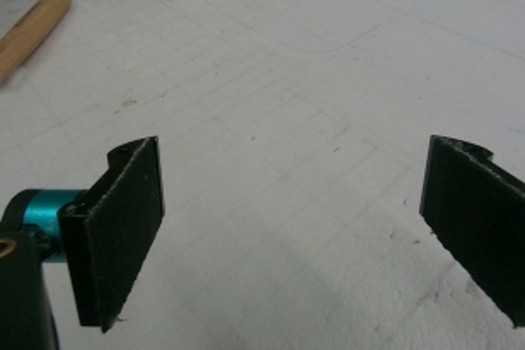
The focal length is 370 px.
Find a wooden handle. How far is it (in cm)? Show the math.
Location: (26, 35)
Edge pixels: (13, 25), (36, 46)
Size in the image = sqrt((36 - 13)^2 + (46 - 25)^2) = 31 px
True size: about 2.1 cm
Distance = focal length * true size / size in the image = 370 * 2.1 / 31 = 25.1 cm
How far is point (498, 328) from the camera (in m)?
0.13
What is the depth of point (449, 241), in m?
0.09
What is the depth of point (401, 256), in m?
0.15
